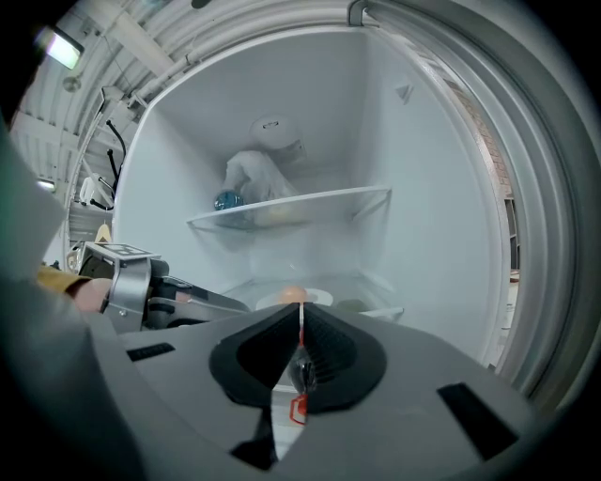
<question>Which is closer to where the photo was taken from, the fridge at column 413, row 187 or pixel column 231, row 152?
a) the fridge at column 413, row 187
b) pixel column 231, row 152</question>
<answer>a) the fridge at column 413, row 187</answer>
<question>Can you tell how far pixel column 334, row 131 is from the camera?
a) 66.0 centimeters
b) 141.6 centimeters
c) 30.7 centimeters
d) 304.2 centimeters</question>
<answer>c) 30.7 centimeters</answer>
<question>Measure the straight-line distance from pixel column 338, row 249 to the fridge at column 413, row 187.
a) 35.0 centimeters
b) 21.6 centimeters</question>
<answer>a) 35.0 centimeters</answer>
